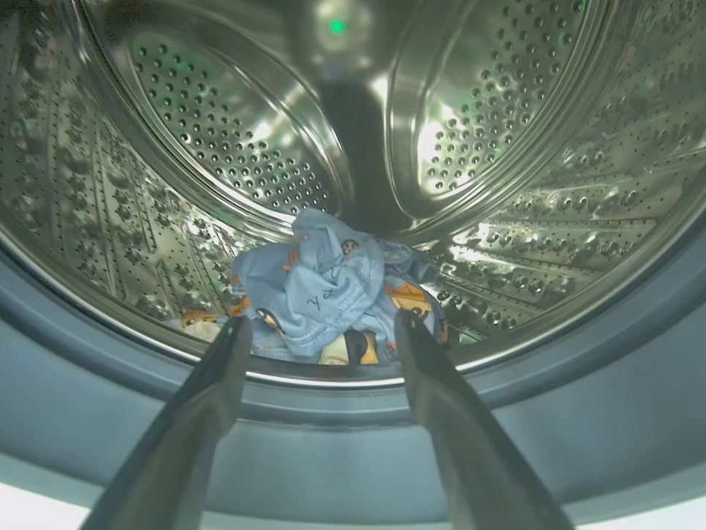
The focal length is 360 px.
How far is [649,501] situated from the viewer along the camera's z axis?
12.2cm

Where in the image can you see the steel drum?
[232,132]

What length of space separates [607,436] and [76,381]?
0.732 feet

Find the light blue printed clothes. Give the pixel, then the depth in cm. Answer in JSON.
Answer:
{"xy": [326, 290], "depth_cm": 24.9}

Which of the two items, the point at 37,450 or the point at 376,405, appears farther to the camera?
the point at 376,405

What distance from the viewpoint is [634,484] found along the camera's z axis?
0.126 m

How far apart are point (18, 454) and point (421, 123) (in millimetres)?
389

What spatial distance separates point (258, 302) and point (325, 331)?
4.8cm

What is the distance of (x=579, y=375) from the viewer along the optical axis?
0.527 feet

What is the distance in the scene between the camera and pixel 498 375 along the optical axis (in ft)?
0.632

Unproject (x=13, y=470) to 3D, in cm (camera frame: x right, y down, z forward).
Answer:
(-13.0, 7.9, 12.6)

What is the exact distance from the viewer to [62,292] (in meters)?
0.163

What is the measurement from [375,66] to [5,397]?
1.213 feet

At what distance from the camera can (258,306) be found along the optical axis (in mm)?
231

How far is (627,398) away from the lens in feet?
0.458

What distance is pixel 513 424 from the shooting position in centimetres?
17.2

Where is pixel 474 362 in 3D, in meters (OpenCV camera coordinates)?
(0.067, 0.054, 0.204)

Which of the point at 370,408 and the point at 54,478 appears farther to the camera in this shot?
the point at 370,408

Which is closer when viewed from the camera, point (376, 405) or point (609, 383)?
point (609, 383)
